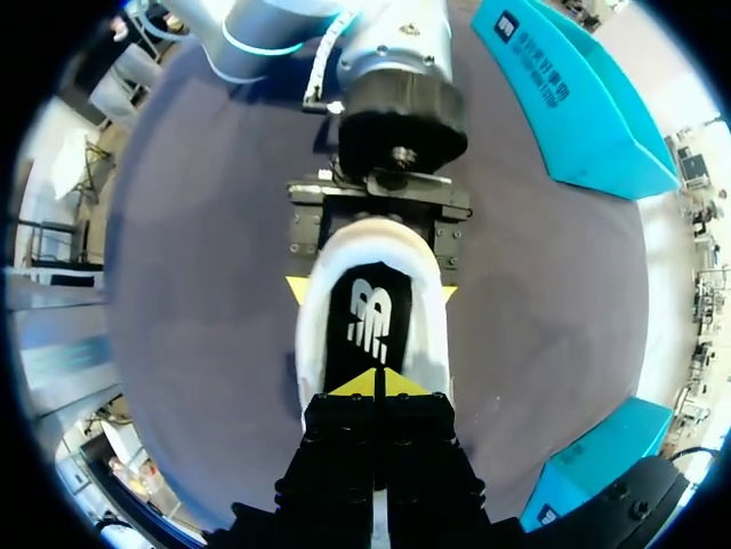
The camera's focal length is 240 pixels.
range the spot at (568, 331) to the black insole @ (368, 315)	25 centimetres
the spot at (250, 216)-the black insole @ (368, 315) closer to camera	The black insole @ (368, 315)
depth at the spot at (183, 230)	19 centimetres
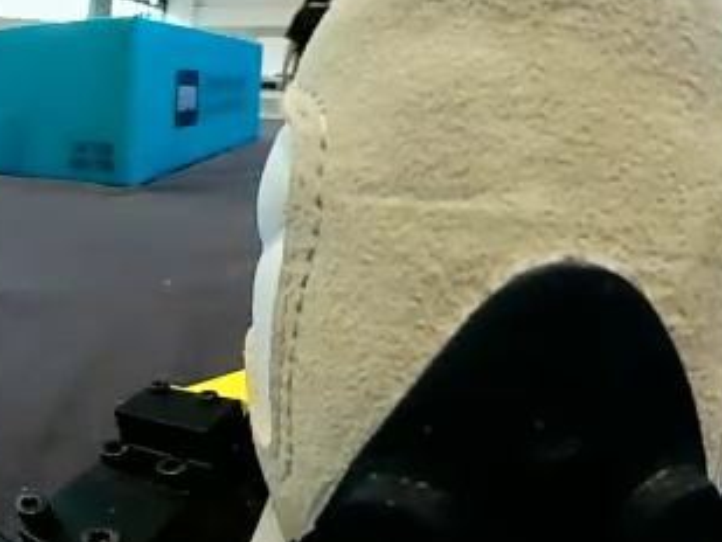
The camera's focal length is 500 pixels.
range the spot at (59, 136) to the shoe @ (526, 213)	44 centimetres
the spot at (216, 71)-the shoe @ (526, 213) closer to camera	The shoe @ (526, 213)
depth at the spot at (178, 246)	27 centimetres
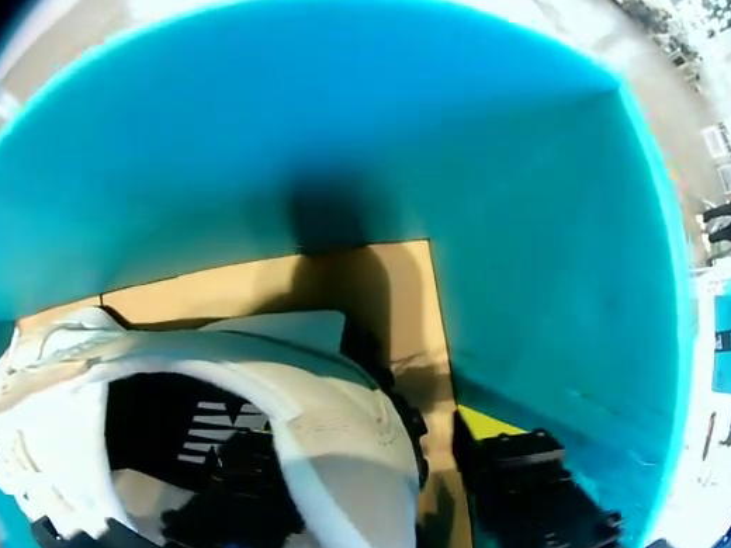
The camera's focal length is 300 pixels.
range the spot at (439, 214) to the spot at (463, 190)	2 centimetres
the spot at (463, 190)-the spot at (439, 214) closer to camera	The spot at (463, 190)
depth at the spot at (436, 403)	16 centimetres
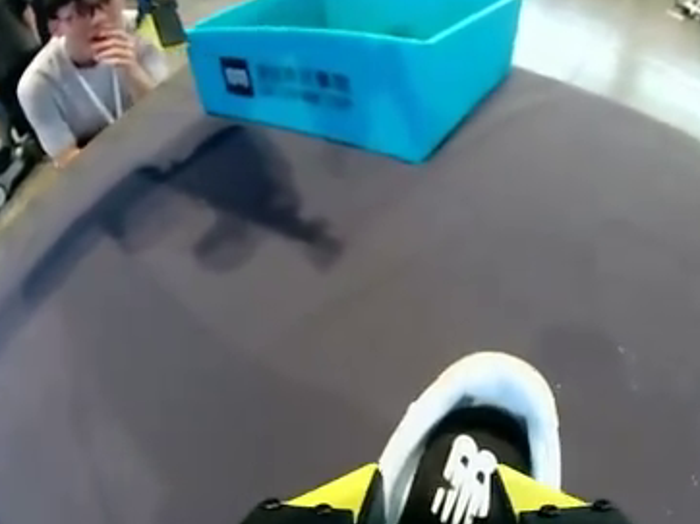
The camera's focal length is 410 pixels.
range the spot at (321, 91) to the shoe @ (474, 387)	36 centimetres
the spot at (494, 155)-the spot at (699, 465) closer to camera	The spot at (699, 465)
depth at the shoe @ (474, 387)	16 centimetres
